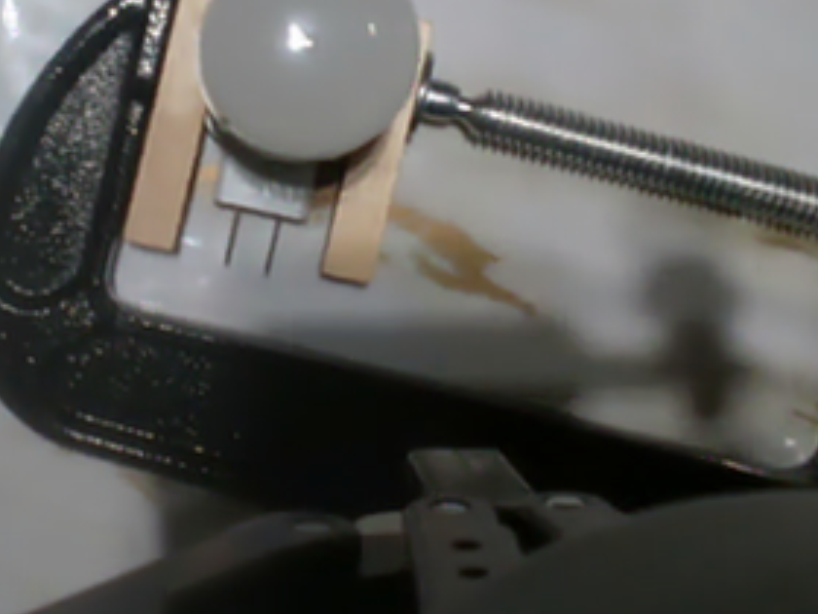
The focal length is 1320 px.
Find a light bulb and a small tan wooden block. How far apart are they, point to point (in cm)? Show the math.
Light bulb: at (308, 48), depth ≈ 27.9 cm
Small tan wooden block: at (366, 217), depth ≈ 37.3 cm
Gap across the image ≈ 4.5 cm
Depth gap = 37.3 - 27.9 = 9.4 cm
Total distance = √(gap across the image² + depth gap²) = √(4.5² + 9.4²) = 10.4 cm
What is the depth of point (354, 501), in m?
0.384
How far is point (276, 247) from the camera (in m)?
0.392
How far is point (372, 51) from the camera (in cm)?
28.1
